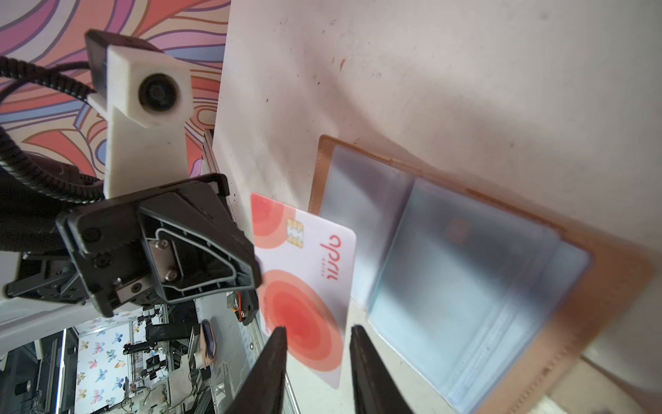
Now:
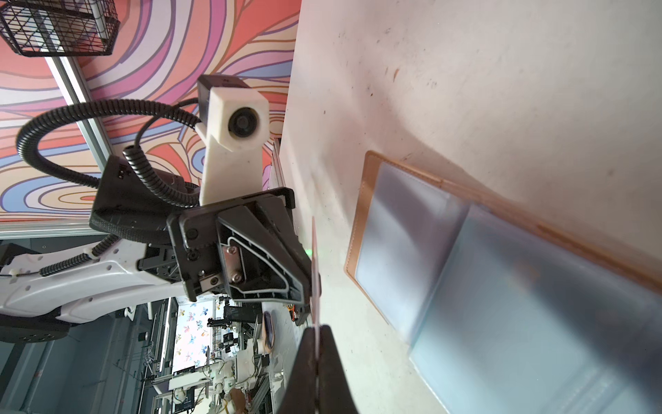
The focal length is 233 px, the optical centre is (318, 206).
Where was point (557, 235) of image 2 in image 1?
[479, 194]
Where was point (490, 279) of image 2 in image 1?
[434, 236]
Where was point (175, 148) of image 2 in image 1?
[70, 137]
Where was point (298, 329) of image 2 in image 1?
[246, 328]
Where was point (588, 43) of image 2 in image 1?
[493, 48]
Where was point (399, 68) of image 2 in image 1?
[345, 59]
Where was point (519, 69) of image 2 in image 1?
[447, 64]
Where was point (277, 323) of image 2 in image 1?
[219, 329]
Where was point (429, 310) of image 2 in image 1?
[383, 273]
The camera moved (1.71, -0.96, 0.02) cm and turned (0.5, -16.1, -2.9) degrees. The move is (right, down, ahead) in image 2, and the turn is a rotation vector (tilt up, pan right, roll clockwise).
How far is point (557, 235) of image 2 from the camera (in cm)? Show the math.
Same point in image 1: (479, 194)
Lens distortion: small
With the camera's turn undone = (479, 194) rotated by (-0.5, 16.1, 2.9) degrees = (604, 205)
Shift in x = 604 - 557 = 47 px
Pixels from centre = 604 - 318 = 286 px
Depth = (focal length * move right - pixels from centre * move ahead) / shift = (233 * 1.71 - 286 * 0.02) / 47 = (398.43 - 5.72) / 47 = 392.71 / 47 = 8.4 cm
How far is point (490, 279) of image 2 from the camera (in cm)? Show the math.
Same point in image 1: (434, 236)
Lens distortion: small
With the camera's turn undone = (434, 236) rotated by (-0.5, 16.1, 2.9) degrees = (530, 254)
Shift in x = 530 - 490 = 40 px
Pixels from centre = 530 - 318 = 212 px
Depth = (focal length * move right - pixels from centre * move ahead) / shift = (233 * 1.71 - 212 * 0.02) / 40 = (398.43 - 4.24) / 40 = 394.19 / 40 = 9.9 cm
